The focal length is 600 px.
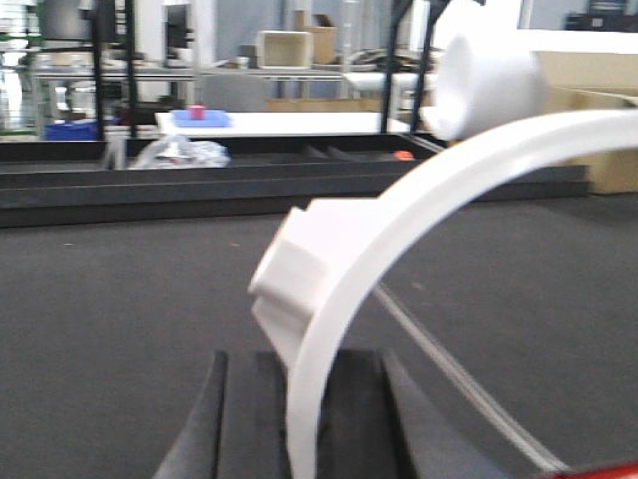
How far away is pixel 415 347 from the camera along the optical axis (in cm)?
80.6

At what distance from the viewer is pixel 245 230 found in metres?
1.190

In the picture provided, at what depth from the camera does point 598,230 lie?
1.239 m

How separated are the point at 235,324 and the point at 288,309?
75.5 cm

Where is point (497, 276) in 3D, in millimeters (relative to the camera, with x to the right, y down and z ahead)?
(294, 61, 1017)

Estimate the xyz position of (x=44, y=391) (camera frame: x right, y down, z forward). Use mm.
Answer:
(-309, 171, 682)

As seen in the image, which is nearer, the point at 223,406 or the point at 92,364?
the point at 223,406

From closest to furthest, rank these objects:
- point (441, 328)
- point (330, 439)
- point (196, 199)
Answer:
1. point (330, 439)
2. point (441, 328)
3. point (196, 199)

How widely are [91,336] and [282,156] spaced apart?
3.833 ft

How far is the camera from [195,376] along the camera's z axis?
720mm

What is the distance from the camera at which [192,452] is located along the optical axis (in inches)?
3.40

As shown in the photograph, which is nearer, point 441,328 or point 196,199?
point 441,328

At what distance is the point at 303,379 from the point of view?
0.097m

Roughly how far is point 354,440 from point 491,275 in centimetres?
97.4

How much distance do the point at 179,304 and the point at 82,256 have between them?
10.44 inches

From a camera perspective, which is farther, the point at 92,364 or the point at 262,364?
the point at 92,364

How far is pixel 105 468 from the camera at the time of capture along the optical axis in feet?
1.888

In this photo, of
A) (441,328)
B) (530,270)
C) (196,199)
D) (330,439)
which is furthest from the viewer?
(196,199)

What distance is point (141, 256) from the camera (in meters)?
1.051

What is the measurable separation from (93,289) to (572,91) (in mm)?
1213

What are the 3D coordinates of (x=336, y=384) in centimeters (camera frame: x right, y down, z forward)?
(0.3, 2.4, 10.0)

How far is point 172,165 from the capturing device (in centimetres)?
155.3

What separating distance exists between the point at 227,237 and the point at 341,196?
304mm
